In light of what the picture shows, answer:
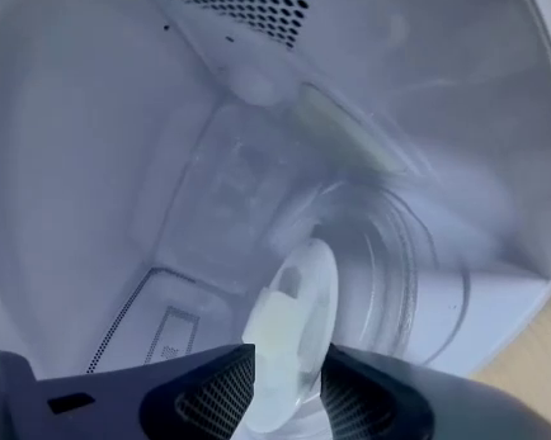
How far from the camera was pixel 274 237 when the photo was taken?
0.30 m

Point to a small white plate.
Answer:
(293, 332)

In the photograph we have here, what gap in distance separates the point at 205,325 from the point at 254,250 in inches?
5.81

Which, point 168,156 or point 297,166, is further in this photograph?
point 297,166

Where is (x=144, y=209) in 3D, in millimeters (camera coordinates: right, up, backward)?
(-178, 18, -236)

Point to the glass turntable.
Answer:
(413, 266)

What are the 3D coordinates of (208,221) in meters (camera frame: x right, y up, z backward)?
(-0.101, -0.001, -0.286)

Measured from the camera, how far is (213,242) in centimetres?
30.0

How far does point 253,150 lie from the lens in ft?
0.85

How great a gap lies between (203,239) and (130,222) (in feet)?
0.36

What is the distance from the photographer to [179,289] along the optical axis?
11.31 inches

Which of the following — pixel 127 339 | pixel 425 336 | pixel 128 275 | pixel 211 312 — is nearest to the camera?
pixel 425 336

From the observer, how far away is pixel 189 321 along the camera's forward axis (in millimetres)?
262

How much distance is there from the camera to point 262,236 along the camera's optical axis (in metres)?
0.31

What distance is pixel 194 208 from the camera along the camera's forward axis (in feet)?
0.90

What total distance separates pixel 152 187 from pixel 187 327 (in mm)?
210

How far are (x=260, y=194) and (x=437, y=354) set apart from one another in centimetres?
26.8

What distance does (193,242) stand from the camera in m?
0.29
